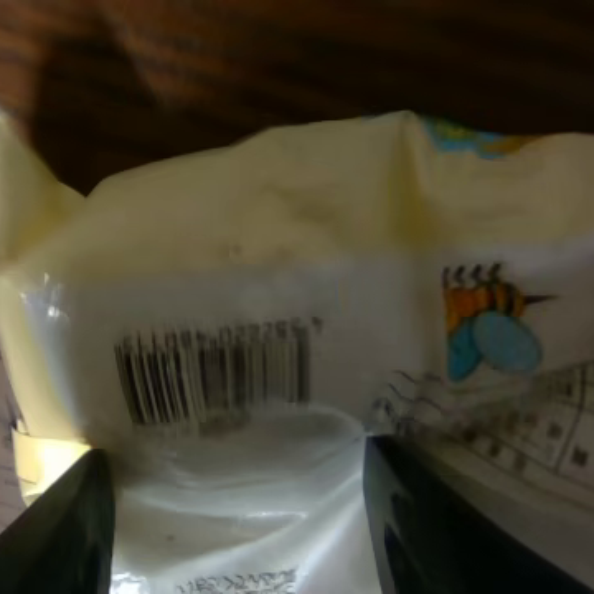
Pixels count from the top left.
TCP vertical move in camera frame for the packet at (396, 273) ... up
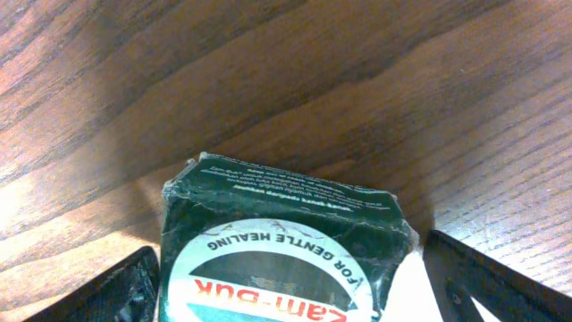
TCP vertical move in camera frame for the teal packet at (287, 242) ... up
